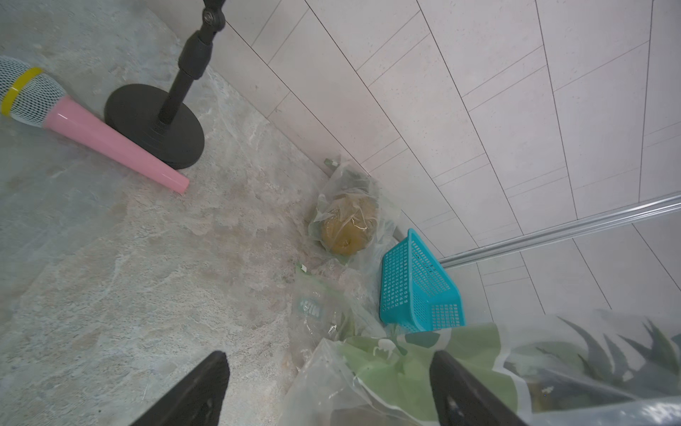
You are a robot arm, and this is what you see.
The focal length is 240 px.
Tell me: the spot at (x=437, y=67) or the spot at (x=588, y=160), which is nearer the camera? The spot at (x=437, y=67).
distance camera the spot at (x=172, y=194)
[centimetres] 31.2 centimeters.
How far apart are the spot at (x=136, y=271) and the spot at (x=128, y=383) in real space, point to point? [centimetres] 10.2 centimeters.
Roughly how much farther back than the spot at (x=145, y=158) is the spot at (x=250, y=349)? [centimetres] 4.2 centimeters.
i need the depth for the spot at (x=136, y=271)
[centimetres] 25.9 centimeters.
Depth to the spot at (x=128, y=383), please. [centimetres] 22.6 centimeters.
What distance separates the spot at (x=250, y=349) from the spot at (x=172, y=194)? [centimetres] 21.8 centimeters.
